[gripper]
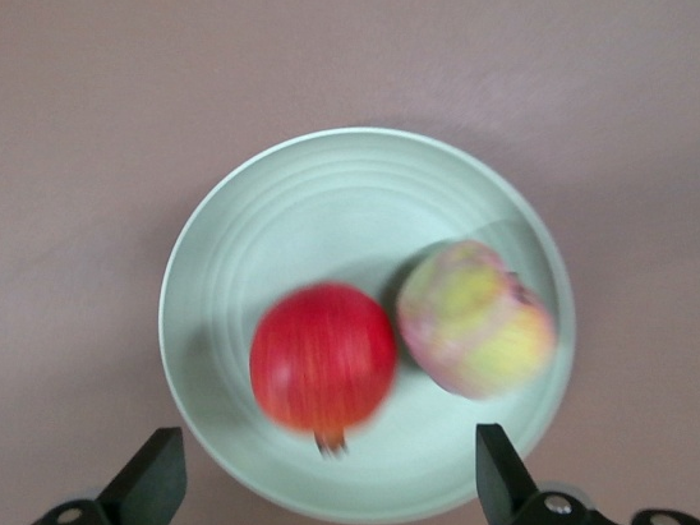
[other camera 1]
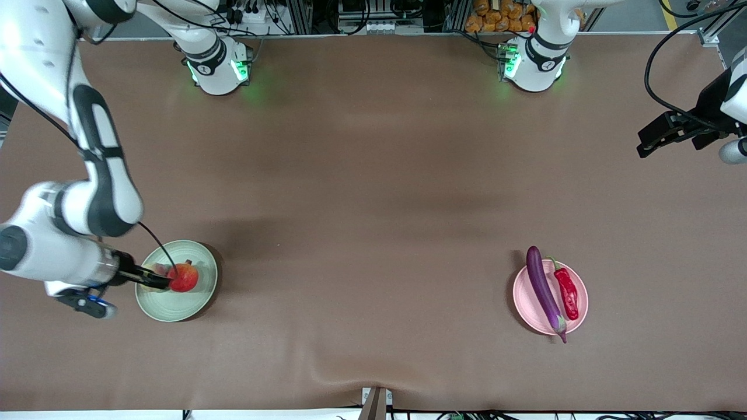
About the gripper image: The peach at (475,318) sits 21 centimetres from the camera.
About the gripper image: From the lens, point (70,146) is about 28 centimetres away.
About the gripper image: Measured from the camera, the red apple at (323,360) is 23 centimetres away.
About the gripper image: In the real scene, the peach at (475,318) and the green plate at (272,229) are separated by 13 centimetres, point to point.
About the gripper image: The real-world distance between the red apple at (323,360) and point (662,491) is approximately 24 centimetres.
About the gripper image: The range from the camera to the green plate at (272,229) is 28 centimetres.
